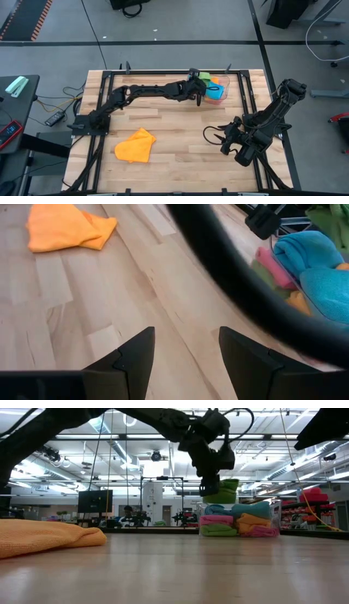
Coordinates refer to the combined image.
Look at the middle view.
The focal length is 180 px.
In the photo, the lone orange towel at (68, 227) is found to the left of the gripper.
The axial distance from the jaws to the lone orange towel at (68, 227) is 32.8cm.
